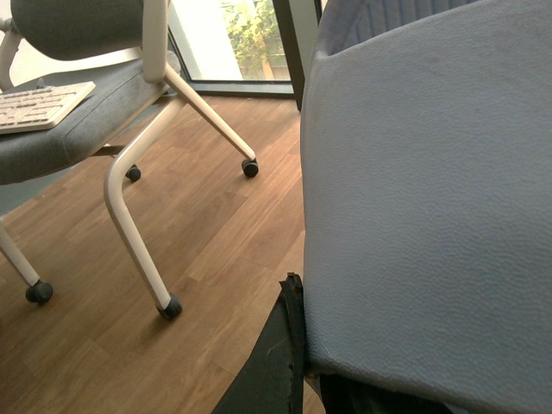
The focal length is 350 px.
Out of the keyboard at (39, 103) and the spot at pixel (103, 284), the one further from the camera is the spot at pixel (103, 284).
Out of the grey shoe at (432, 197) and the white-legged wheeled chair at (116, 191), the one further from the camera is the white-legged wheeled chair.
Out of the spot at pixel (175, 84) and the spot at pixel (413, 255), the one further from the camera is the spot at pixel (175, 84).
